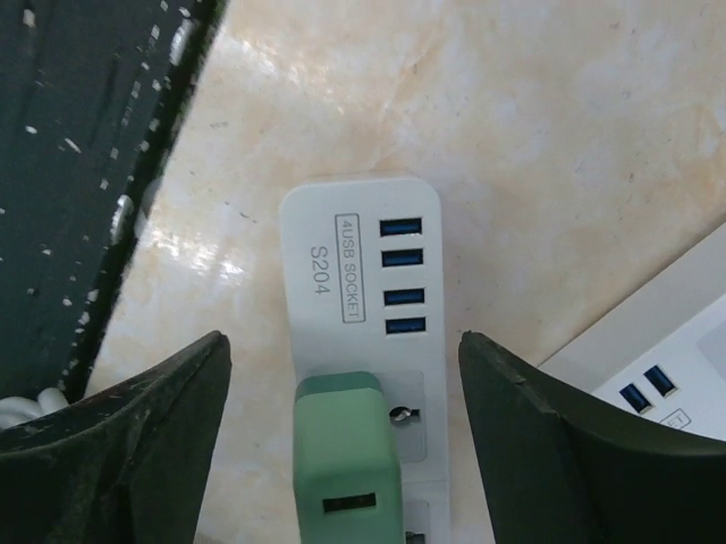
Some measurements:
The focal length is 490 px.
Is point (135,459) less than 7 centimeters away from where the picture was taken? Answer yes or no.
no
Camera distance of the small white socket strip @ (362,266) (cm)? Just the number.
14.8
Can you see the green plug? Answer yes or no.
yes
